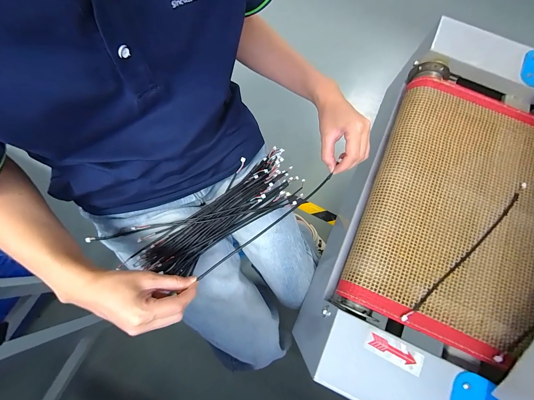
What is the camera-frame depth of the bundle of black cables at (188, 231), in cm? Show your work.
Opposite edges: (121, 265), (297, 179)
Actual size across the line of sight ≈ 33.9 cm
Apparent size = √((297 - 121)² + (265 - 179)²) = 196 px
Focal length ≈ 230 px
Distance from the camera = focal length · actual size / apparent size = 230 · 33.9 / 196 = 39.8 cm
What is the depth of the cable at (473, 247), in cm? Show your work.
Opposite edges: (527, 185), (403, 322)
Actual size across the line of sight ≈ 25.8 cm
Apparent size = √((527 - 403)² + (322 - 185)²) = 185 px
Distance from the camera = focal length · actual size / apparent size = 230 · 25.8 / 185 = 32.1 cm
